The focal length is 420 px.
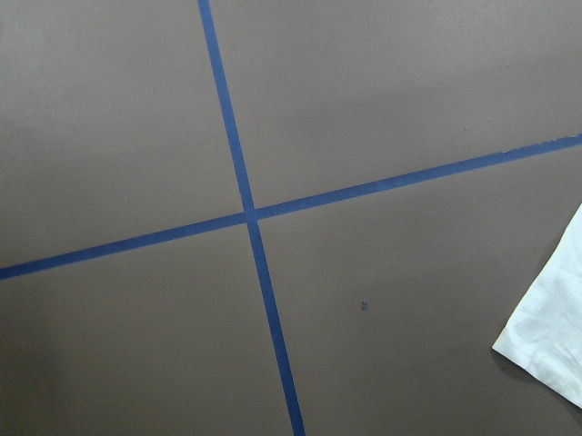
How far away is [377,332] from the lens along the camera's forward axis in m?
0.363

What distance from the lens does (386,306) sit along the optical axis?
36.5 centimetres

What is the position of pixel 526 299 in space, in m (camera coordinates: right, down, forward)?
(0.202, 0.068, 0.363)

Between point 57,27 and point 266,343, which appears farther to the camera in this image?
point 57,27

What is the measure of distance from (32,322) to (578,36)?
55.1cm

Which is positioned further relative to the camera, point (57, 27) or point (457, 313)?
point (57, 27)

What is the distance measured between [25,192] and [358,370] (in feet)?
1.089

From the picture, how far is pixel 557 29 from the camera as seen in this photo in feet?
1.258

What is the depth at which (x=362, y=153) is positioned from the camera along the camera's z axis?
1.235 ft

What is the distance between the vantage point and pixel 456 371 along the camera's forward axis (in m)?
0.360

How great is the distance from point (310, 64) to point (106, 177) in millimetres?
209

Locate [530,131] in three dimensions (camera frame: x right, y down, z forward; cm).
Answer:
(21.3, -8.0, 37.6)

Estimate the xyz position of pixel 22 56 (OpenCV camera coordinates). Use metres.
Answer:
(-0.247, -0.151, 0.386)

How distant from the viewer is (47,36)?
0.388 m

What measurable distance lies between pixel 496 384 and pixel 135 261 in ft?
1.073

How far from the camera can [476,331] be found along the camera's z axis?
14.26 inches

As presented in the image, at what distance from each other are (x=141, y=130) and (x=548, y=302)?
387mm

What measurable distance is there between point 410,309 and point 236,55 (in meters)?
0.274

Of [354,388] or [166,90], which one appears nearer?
[354,388]

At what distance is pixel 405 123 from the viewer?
37.8 centimetres

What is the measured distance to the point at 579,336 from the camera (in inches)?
14.11
